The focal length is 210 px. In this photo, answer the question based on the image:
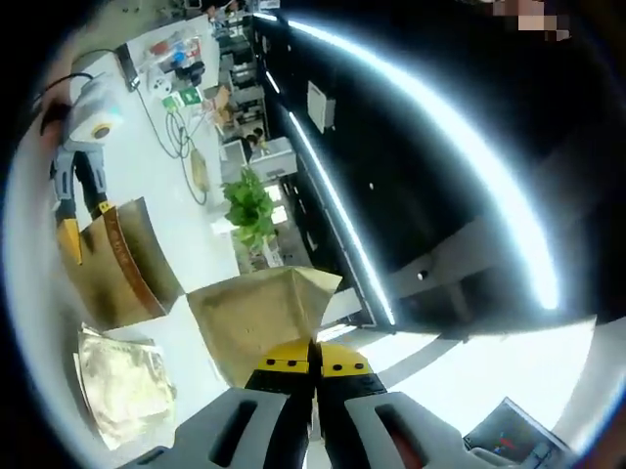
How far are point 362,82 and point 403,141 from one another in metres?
1.160

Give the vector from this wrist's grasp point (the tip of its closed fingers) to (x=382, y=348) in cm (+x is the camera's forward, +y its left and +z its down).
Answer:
(325.5, -108.5, 195.3)

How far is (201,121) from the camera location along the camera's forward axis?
980 millimetres

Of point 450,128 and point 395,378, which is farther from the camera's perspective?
point 395,378

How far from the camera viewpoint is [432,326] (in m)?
2.909

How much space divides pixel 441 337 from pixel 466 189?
7.378 feet

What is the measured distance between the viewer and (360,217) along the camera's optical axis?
389.4cm

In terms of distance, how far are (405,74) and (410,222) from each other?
6.295ft

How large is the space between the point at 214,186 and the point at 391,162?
2.348m

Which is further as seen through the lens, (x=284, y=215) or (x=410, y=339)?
(x=284, y=215)

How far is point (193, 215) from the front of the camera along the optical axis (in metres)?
0.659

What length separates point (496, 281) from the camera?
1650 millimetres

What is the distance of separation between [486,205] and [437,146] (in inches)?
32.34

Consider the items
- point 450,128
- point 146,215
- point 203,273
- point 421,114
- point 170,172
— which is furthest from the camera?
point 421,114

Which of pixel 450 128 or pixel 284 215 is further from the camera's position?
pixel 284 215

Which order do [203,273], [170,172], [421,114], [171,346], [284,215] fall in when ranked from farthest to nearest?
[284,215] > [421,114] > [203,273] > [170,172] > [171,346]

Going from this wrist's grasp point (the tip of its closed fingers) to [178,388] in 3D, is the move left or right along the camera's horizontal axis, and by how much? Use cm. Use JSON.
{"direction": "left", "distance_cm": 28.2}

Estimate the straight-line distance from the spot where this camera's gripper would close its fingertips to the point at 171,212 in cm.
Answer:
59.7

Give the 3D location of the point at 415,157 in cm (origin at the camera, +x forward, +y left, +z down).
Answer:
(220.6, -110.8, -100.8)

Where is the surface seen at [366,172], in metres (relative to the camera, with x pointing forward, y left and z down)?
(3.227, -0.693, -1.119)

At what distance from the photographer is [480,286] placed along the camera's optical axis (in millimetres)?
1871

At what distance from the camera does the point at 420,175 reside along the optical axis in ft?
7.342

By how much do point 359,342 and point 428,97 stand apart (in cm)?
470.3

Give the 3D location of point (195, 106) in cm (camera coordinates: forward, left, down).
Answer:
(80.3, 71.8, -75.1)

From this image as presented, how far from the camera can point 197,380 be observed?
0.310 meters

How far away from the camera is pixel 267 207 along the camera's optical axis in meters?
0.855

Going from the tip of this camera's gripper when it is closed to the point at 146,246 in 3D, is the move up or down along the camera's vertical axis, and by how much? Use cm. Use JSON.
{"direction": "up", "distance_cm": 4.9}
